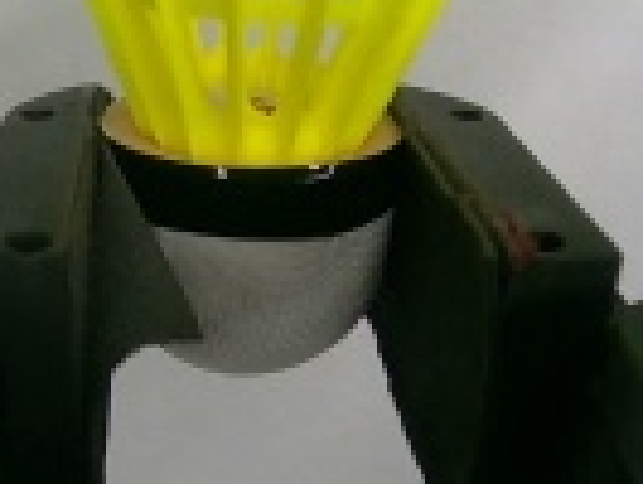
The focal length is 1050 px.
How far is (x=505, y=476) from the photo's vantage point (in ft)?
0.289

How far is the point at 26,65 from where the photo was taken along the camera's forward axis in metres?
0.166

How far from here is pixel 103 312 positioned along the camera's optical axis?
3.65 inches

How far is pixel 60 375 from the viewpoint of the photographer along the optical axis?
0.254 ft

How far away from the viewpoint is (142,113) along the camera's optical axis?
0.094 metres

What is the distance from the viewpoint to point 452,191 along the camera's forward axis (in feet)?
0.302

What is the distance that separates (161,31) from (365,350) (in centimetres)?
11.3

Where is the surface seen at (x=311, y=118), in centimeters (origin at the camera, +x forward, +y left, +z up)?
(9.3, 0.1, 1.1)

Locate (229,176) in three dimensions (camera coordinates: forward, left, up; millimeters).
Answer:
(92, 8, 6)

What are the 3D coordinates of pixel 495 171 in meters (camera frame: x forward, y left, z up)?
(0.095, -0.015, 0.006)

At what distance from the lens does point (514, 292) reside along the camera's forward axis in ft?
0.267

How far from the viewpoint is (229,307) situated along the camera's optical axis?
99 mm

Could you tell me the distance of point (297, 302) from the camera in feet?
0.326
